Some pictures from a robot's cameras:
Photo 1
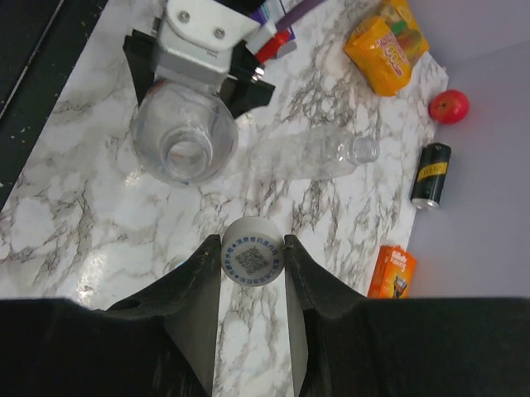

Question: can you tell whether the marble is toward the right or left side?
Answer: left

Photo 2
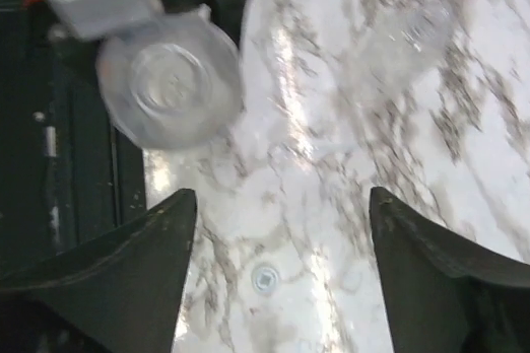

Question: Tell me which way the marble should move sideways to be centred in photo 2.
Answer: left

